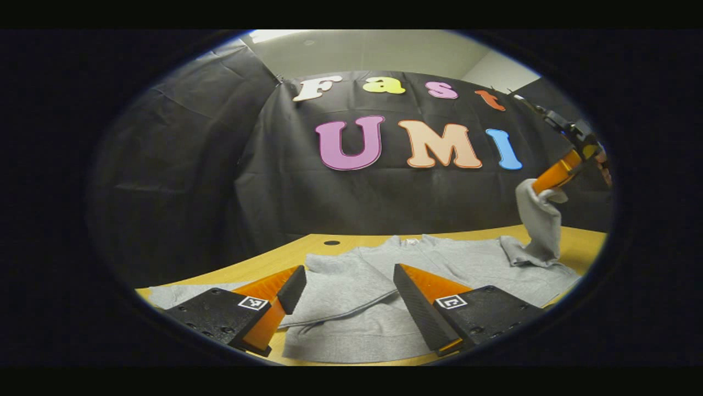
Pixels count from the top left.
[request] distance from camera to the surface at (362, 231)?
a. 41.9 cm
b. 67.7 cm
c. 109.2 cm
d. 26.0 cm
[reply] b.
[request] In this picture, how far from the camera is the surface at (325, 237)?
a. 64.3 cm
b. 96.1 cm
[reply] a.
[request] How do the surface at (207, 219) and the surface at (422, 276) compare, which is closer to the camera?
a. the surface at (422, 276)
b. the surface at (207, 219)
[reply] a.
[request] If I drew a straight line from the surface at (238, 292) to the surface at (207, 219), how long would it be?
a. 64.9 cm
b. 24.3 cm
c. 39.7 cm
[reply] a.
[request] Tell me the distance between the camera and the surface at (446, 225).
a. 66.7 cm
b. 115.1 cm
[reply] a.
[request] is the surface at (238, 292) closer than 20 cm to the camera
a. No
b. Yes
[reply] b.
[request] How distant is the surface at (422, 276) from the surface at (446, 225)?
a. 66.0 cm
b. 126.9 cm
[reply] a.
